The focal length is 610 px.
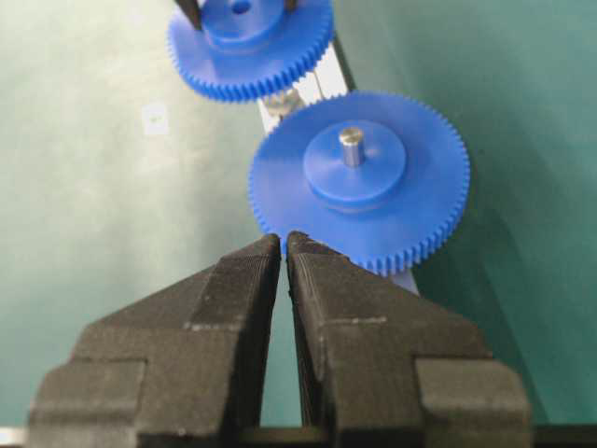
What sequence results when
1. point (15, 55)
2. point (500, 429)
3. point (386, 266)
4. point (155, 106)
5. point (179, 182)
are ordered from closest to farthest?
point (500, 429) → point (386, 266) → point (179, 182) → point (155, 106) → point (15, 55)

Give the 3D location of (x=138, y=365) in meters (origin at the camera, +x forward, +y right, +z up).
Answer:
(0.075, -0.019, -0.016)

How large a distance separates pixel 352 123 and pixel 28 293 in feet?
0.742

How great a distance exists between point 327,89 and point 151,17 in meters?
0.193

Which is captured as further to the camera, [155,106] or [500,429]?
[155,106]

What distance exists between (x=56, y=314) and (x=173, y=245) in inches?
3.19

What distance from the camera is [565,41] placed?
1.406 ft

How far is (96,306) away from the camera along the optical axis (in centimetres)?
36.7

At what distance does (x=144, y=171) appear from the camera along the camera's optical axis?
0.421 m

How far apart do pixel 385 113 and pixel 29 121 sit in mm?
282

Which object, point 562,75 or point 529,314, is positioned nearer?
point 529,314

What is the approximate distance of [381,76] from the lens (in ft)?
1.430

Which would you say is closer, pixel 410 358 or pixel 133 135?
pixel 410 358

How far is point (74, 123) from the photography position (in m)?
0.457

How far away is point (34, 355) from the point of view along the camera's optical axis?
35.5 cm

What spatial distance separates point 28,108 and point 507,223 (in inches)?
14.37

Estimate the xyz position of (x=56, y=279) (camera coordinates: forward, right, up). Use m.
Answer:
(0.383, -0.150, -0.029)

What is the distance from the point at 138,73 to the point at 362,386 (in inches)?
17.67

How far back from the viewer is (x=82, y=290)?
14.76 inches

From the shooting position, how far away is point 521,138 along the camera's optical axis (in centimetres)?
38.9

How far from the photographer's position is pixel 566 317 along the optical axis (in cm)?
32.1

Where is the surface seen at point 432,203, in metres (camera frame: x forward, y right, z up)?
(0.313, 0.071, 0.016)

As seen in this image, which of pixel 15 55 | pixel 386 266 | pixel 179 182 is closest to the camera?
pixel 386 266
